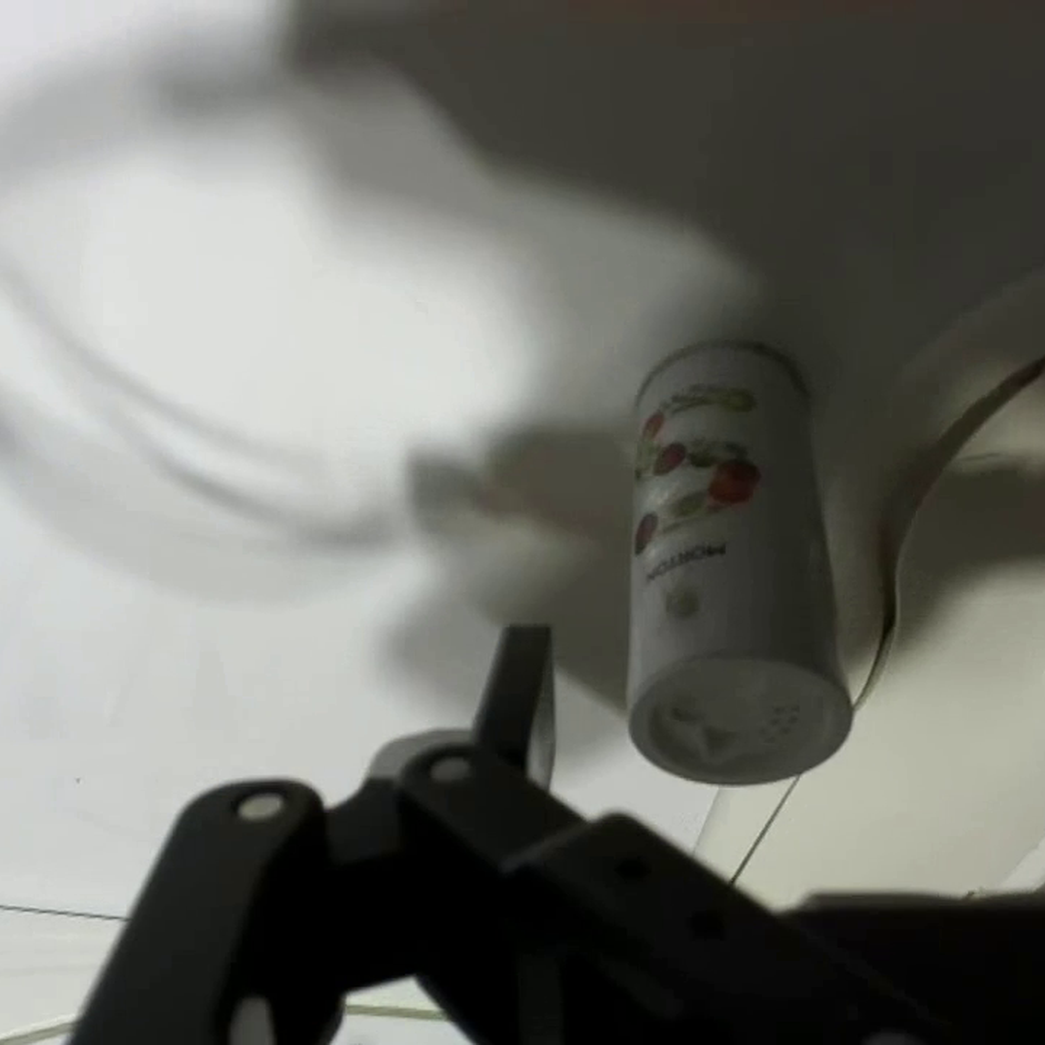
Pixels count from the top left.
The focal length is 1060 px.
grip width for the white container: 4 centimeters
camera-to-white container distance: 18 centimeters
